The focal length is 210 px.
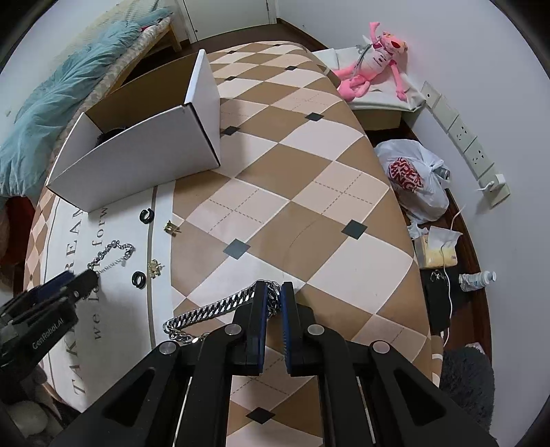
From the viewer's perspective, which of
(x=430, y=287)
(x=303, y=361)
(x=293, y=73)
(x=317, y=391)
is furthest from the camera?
(x=430, y=287)

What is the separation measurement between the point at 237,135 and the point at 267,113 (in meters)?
0.041

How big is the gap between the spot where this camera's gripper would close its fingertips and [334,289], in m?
0.038

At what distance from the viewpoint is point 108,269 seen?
0.149m

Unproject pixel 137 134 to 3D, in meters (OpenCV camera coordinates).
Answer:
(-0.095, -0.069, 0.113)

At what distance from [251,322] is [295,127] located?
0.169m

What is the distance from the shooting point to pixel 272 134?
17.8cm

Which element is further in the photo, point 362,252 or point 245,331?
point 362,252

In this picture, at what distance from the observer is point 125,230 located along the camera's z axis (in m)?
0.161

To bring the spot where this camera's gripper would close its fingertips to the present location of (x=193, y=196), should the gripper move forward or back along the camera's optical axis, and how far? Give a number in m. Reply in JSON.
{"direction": "forward", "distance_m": 0.034}

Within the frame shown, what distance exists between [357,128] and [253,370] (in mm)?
205

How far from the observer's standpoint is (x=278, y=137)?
177 mm

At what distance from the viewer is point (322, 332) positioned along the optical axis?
2.82 inches

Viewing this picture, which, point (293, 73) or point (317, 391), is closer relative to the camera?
point (317, 391)

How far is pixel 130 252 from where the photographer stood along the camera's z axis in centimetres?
15.3

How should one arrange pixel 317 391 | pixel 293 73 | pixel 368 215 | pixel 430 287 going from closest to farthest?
pixel 317 391, pixel 368 215, pixel 293 73, pixel 430 287

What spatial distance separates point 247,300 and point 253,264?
25mm

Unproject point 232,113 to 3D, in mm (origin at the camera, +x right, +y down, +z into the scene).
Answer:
(-43, -128, 196)

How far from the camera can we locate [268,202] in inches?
6.08

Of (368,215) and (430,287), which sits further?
(430,287)

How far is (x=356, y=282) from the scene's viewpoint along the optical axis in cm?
12.9

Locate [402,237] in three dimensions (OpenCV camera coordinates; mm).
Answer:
(94, 2, 135)

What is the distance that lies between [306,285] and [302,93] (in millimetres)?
203

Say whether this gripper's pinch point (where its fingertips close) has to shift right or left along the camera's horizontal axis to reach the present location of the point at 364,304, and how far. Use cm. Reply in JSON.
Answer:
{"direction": "right", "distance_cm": 5.8}

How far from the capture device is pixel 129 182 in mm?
157

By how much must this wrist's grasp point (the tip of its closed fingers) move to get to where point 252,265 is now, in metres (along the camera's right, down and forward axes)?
(-0.015, -0.016, 0.010)

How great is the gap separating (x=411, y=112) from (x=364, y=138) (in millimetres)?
678
